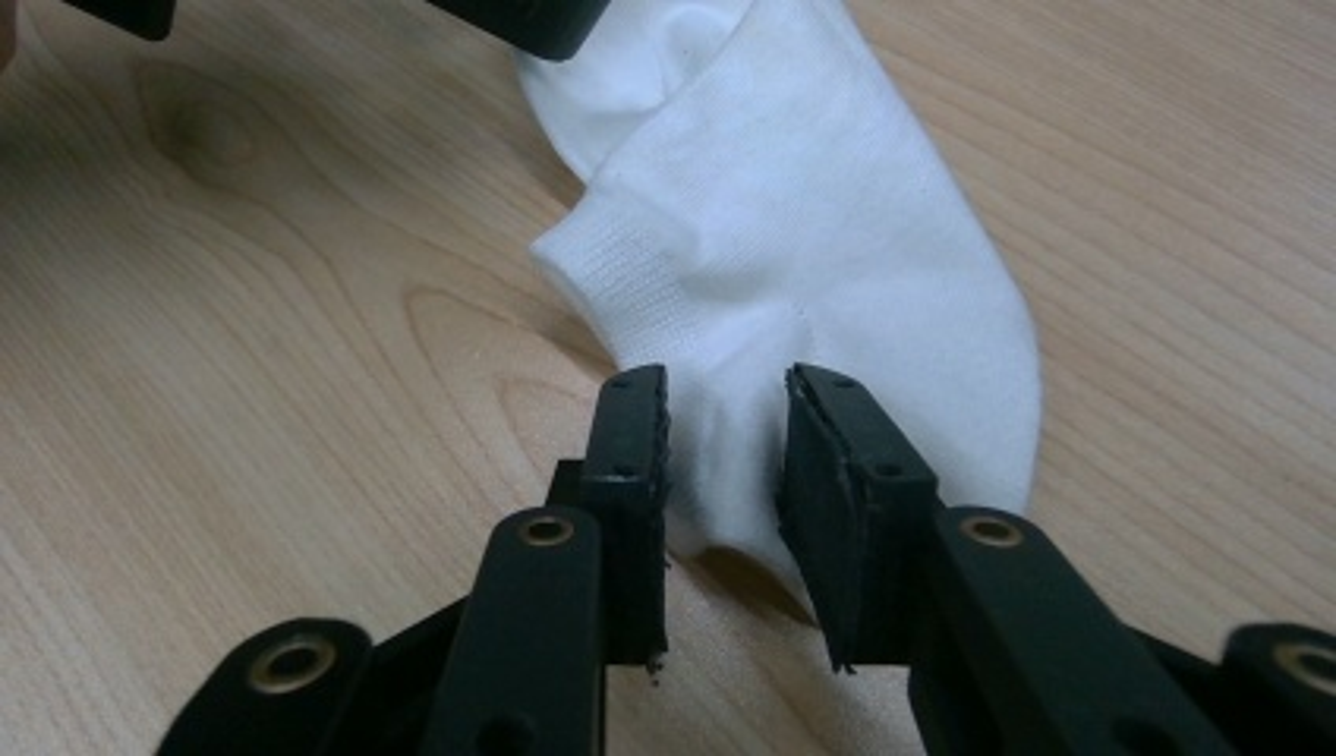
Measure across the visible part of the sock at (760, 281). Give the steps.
Physical span ≈ 6.2 cm
Edge pixels: (612, 352), (956, 189)
Span in the image = √((956 − 612)² + (352 − 189)²) = 381 px
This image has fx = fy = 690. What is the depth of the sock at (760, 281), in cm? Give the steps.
Distance from the camera = focal length × physical span ÷ span in the image = 690 × 6.2 ÷ 381 = 11.2 cm
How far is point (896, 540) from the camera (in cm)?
7.1
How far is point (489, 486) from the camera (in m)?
0.116
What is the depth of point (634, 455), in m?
0.075
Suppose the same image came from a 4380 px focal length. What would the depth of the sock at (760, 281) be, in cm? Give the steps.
Distance from the camera = focal length × physical span ÷ span in the image = 4380 × 6.2 ÷ 381 = 71.3 cm
